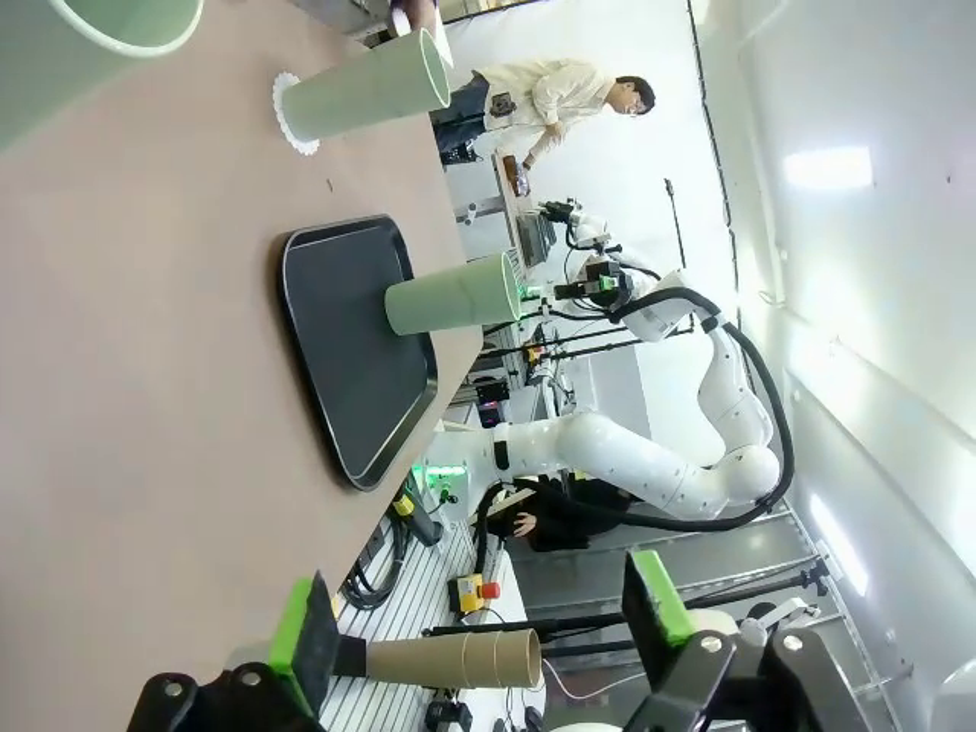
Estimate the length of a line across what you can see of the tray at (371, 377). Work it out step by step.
Real span ~ 26.2 cm
Edge pixels: (329, 225), (393, 458)
Span in pixels = sqrt((393 - 329)**2 + (458 - 225)**2) = 242 px
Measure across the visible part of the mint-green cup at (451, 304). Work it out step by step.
Real span ~ 6.9 cm
Edge pixels: (447, 271), (455, 327)
Span in pixels = sqrt((455 - 447)**2 + (327 - 271)**2) = 57 px
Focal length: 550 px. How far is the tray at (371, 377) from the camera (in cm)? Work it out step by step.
Distance = focal length * real span / span in pixels = 550 * 26.2 / 242 = 59.5 cm
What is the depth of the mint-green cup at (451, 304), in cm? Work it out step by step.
Distance = focal length * real span / span in pixels = 550 * 6.9 / 57 = 66.6 cm
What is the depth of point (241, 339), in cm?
39.4
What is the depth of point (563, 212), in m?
2.528
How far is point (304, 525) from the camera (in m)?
0.432
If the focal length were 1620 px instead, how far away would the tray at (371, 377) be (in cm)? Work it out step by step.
Distance = focal length * real span / span in pixels = 1620 * 26.2 / 242 = 175.4 cm
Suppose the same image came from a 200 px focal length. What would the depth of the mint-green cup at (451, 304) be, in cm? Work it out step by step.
Distance = focal length * real span / span in pixels = 200 * 6.9 / 57 = 24.2 cm
